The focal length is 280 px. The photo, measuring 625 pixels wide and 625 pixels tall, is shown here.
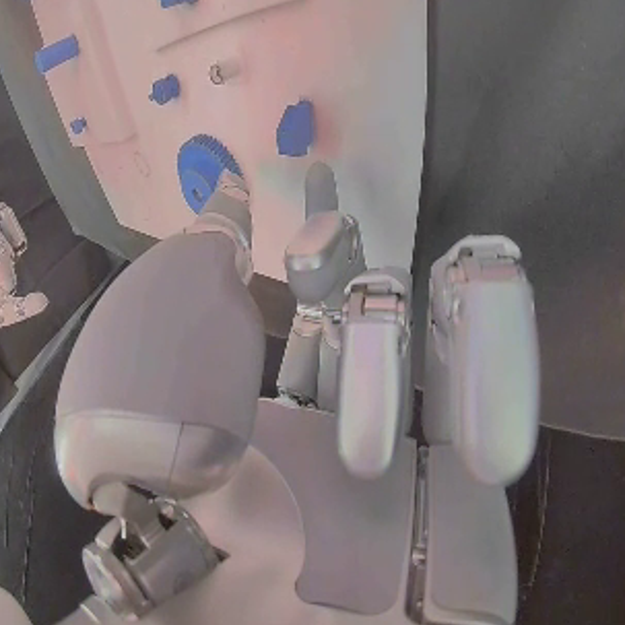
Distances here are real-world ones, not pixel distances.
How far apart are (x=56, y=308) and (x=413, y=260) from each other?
4.540ft

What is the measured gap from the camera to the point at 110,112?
0.547 ft

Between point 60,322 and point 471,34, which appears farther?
point 60,322

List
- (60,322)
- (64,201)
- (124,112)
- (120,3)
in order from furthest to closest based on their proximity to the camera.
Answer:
(60,322) → (64,201) → (124,112) → (120,3)

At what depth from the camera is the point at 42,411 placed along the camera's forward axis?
0.670m

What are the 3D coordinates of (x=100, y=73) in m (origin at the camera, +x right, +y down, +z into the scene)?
(-0.169, -0.149, 0.142)

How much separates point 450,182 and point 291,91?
90 millimetres

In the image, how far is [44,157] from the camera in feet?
1.171

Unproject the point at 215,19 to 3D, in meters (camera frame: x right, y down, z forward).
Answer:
(-0.046, -0.117, 0.100)

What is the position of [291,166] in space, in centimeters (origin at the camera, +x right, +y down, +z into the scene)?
(-1.1, -6.9, 15.3)

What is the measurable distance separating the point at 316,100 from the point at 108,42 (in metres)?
0.180

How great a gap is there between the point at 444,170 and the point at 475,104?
31 millimetres

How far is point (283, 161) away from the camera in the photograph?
0.504ft

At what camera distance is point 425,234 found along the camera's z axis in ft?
0.499

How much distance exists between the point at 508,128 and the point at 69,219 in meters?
0.796

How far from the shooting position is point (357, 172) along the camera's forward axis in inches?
5.47

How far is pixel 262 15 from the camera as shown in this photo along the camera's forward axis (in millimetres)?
98

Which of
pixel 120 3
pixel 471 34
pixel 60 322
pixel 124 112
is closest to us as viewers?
pixel 471 34

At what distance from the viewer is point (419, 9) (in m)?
0.078

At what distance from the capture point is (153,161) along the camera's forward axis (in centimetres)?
20.6

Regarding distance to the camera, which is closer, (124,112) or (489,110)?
(489,110)

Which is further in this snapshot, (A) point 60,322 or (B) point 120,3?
(A) point 60,322

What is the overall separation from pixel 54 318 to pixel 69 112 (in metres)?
1.133
